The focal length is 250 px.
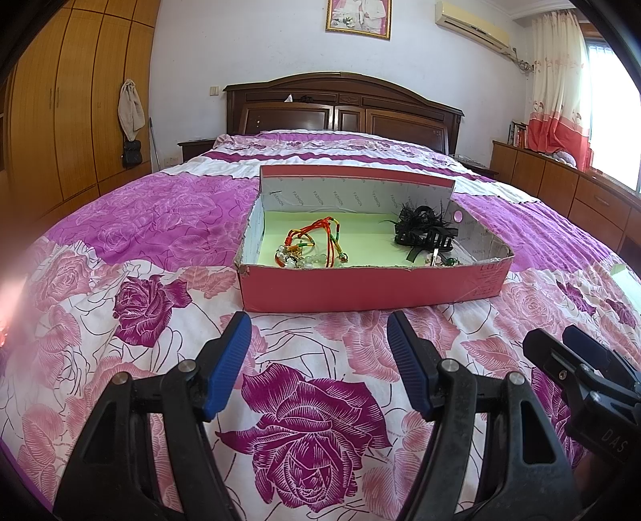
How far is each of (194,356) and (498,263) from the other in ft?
0.892

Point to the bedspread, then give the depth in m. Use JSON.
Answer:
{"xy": [305, 425], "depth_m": 0.114}

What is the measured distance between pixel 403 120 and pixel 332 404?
2.092 m

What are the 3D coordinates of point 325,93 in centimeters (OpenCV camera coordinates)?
(7.8, -131.1, 167.3)

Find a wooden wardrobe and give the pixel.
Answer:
[72, 104]

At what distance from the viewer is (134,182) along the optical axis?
48.8 centimetres

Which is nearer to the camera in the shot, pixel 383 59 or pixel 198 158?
pixel 198 158

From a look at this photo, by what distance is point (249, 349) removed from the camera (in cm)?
15.8

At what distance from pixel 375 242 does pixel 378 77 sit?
2007 millimetres

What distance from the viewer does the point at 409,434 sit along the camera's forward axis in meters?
0.106

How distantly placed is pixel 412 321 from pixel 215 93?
7.498 feet

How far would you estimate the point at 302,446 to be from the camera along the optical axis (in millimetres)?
102

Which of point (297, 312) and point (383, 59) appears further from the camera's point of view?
point (383, 59)

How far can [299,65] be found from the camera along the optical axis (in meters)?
1.566

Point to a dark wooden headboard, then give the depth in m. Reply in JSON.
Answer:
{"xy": [340, 104], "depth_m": 1.719}

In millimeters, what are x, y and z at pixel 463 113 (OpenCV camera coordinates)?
(1358, -1315, 1687)

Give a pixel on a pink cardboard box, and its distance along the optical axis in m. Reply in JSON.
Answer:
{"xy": [368, 291], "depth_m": 0.187}

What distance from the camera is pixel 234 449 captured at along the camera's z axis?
0.093 m

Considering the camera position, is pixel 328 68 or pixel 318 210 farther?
pixel 328 68

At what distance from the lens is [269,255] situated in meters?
0.268

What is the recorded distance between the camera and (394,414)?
11.8 centimetres
